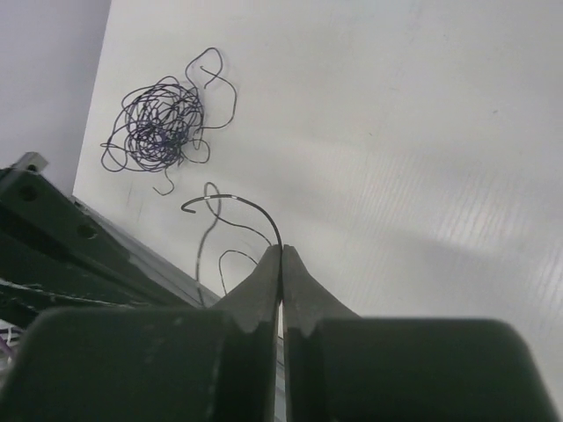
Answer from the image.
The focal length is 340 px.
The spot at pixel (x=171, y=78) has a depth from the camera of 506 mm.
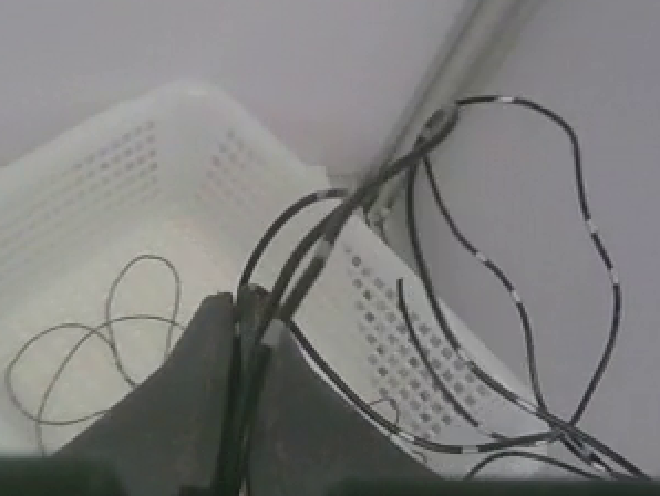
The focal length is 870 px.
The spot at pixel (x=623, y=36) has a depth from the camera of 502 mm.
